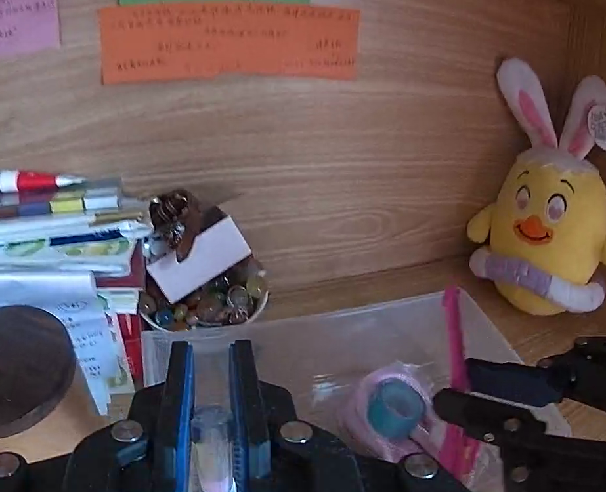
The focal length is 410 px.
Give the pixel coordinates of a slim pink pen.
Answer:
(215, 475)

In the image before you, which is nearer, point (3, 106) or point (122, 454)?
point (122, 454)

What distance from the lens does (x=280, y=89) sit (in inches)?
12.31

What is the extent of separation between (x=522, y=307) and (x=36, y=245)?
45.9cm

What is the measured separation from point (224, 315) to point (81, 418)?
135 millimetres

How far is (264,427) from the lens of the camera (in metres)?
0.078

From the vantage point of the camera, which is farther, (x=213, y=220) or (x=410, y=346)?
(x=410, y=346)

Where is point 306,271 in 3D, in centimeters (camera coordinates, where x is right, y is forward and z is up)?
(0.4, 42.1, -2.7)

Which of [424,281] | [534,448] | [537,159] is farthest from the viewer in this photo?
[424,281]

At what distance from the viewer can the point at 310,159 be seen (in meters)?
0.357

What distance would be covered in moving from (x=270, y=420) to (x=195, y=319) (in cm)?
21.7

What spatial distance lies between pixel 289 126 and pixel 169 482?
0.307 m

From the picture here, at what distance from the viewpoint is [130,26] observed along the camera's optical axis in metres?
0.241

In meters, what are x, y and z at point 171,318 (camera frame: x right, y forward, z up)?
(-0.096, 0.283, -0.054)

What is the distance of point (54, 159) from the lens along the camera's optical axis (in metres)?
0.268

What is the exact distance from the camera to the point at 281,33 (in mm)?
286

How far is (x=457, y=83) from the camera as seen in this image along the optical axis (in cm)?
37.0

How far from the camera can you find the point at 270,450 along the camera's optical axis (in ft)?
0.247
